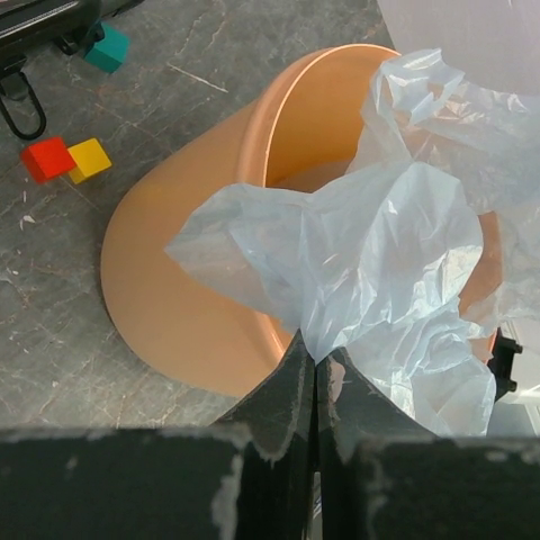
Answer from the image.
If this photo were flipped upside down, would the teal cube at (105,55) appear below the yellow block at (91,158)?
yes
Panning which way, right or left, would be a mistake if you want the teal cube at (105,55) centred in the shot?
right
